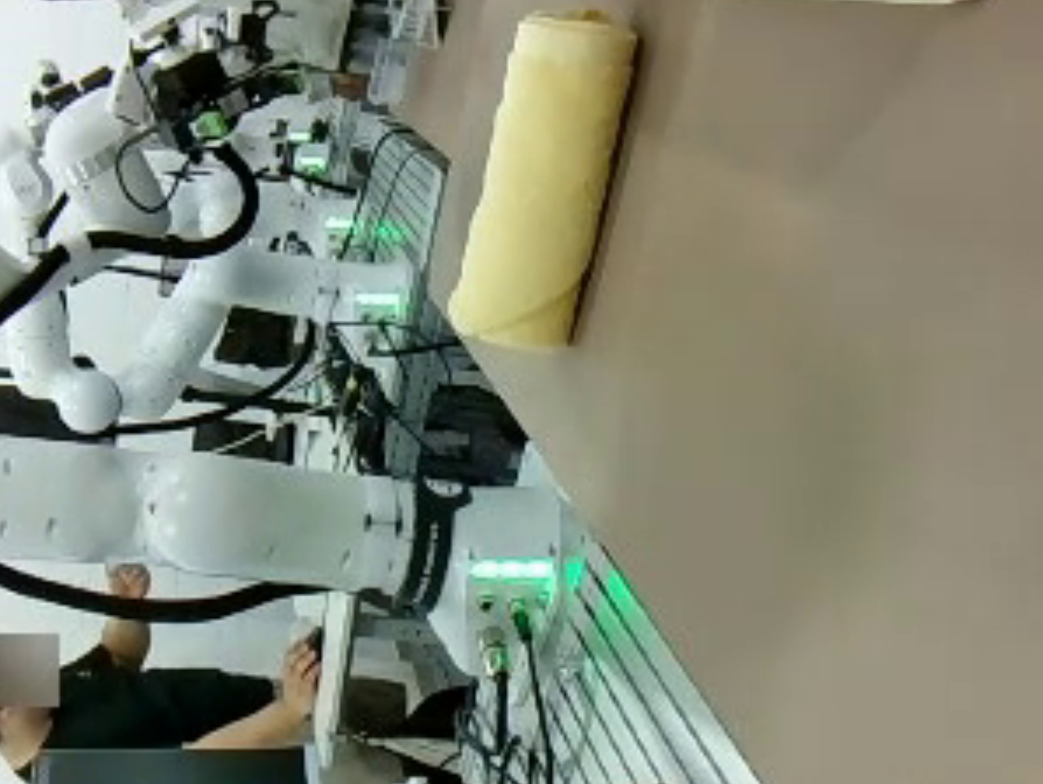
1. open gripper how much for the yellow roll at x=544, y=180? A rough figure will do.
approximately 8 cm
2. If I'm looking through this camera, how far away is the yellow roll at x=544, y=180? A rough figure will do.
approximately 77 cm
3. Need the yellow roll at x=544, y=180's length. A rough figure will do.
approximately 22 cm
